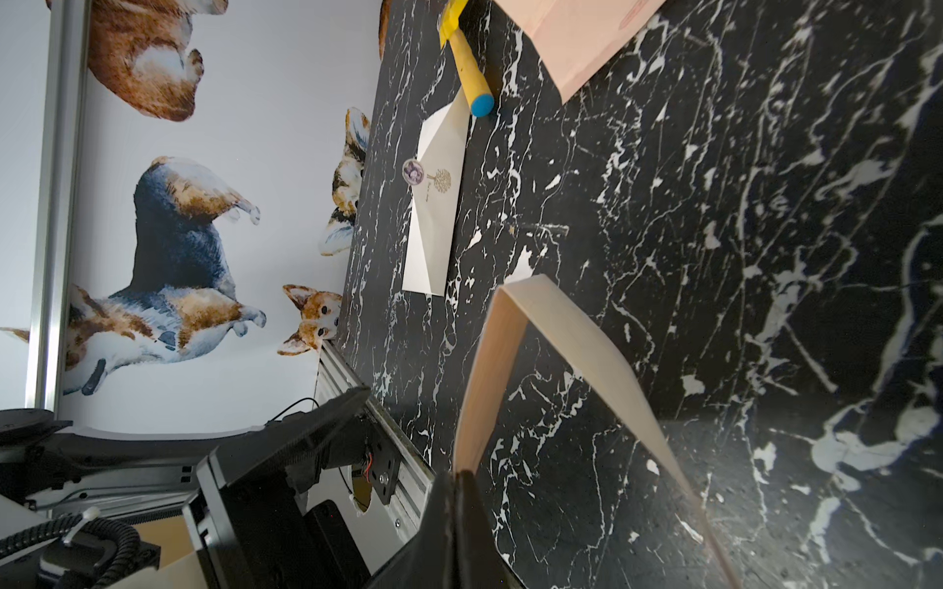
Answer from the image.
breadth of the white envelope at (x=440, y=154) - 2.1 inches
